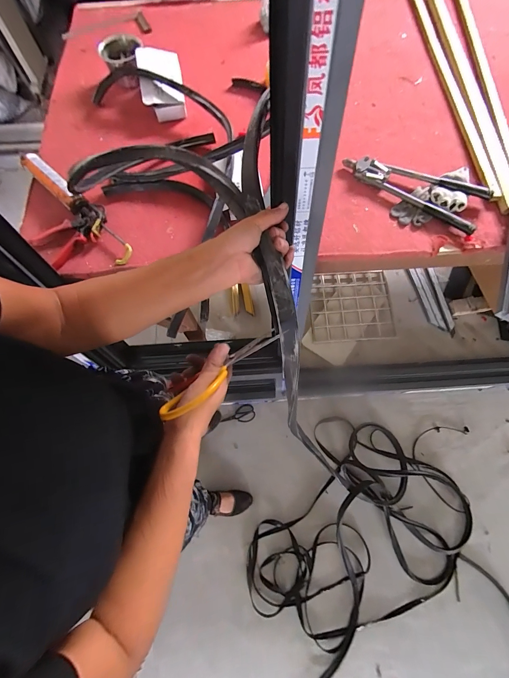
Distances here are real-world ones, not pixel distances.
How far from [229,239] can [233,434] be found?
45.53 inches

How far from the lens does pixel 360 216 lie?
80.1 cm

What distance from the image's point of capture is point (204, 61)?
46.08 inches

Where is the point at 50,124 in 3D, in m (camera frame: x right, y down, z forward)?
(-0.635, -0.668, 1.010)

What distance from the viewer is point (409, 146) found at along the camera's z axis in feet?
2.87

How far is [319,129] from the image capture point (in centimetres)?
36.8

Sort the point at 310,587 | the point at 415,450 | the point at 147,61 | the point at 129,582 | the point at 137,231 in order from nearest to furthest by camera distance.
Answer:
1. the point at 129,582
2. the point at 137,231
3. the point at 147,61
4. the point at 310,587
5. the point at 415,450

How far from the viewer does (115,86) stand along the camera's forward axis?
1031mm

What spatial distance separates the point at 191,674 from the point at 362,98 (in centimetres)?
209.6

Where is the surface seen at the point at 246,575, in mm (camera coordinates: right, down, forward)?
(-29, 943, 1157)

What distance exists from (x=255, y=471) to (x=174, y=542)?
1.06 meters

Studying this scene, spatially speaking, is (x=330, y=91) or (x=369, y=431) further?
(x=369, y=431)

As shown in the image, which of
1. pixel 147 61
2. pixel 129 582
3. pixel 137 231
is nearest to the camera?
pixel 129 582

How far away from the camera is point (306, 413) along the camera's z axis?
4.518 feet

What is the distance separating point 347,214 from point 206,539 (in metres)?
1.29

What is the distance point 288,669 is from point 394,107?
1.98 m

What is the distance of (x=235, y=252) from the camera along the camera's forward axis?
36.1 centimetres

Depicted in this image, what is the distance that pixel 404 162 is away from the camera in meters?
0.86

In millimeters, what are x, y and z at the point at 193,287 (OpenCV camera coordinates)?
(-72, -60, 372)

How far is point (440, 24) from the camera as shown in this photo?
1.09m

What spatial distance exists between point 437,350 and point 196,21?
1708 mm

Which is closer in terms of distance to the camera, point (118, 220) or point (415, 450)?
point (118, 220)

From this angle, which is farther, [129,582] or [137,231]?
[137,231]
